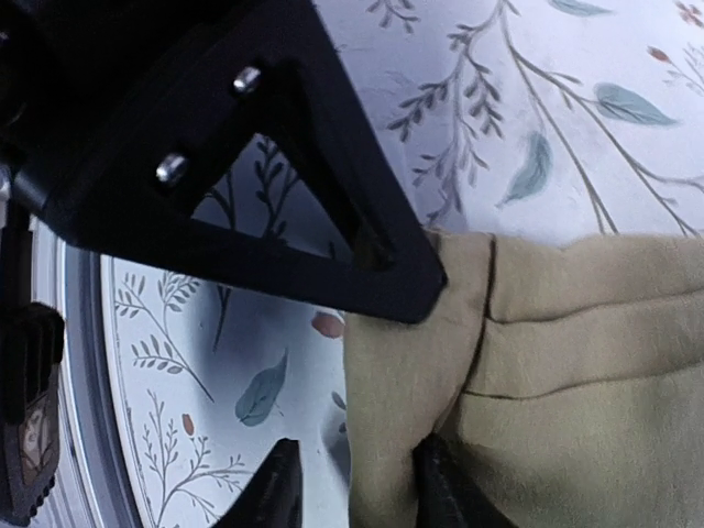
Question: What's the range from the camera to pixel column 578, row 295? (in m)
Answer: Roughly 0.085 m from the viewpoint.

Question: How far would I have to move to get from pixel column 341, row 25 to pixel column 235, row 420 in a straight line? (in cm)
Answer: Approximately 15.1 cm.

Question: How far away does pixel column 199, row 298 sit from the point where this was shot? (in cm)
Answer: I'd estimate 12.7 cm.

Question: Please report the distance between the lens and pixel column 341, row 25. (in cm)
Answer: Somewhere near 12.6 cm.

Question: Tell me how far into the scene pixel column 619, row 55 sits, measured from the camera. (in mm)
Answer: It's roughly 92 mm from the lens.

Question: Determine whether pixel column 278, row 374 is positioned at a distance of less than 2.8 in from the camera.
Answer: No.

